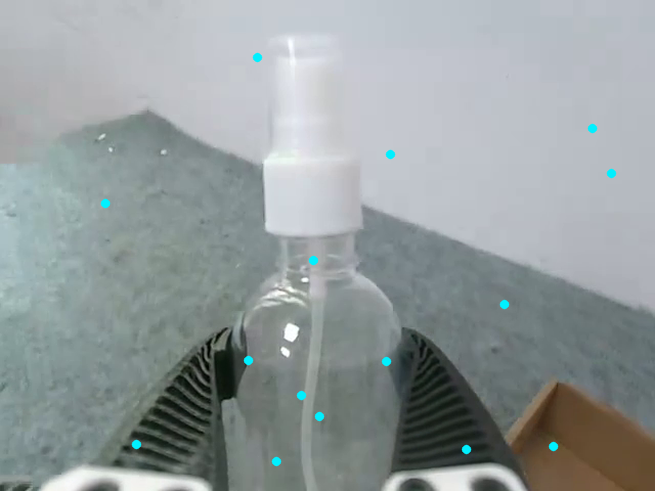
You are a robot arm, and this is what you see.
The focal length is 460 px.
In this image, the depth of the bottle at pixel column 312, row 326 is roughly one hundred fourteen millimetres.
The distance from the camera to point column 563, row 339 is four hundred seventy-nine millimetres.
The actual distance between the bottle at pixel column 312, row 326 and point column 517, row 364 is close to three hundred ninety millimetres.
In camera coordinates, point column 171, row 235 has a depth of five hundred forty-seven millimetres.
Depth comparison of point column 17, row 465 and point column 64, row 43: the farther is point column 64, row 43.
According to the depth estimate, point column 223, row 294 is four hundred seventy-five millimetres from the camera.
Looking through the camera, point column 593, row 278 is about five hundred ten millimetres away.
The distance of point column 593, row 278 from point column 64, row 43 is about eight hundred thirty-three millimetres.
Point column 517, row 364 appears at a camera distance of four hundred forty-six millimetres.
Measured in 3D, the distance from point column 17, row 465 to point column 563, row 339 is four hundred eighty-five millimetres.
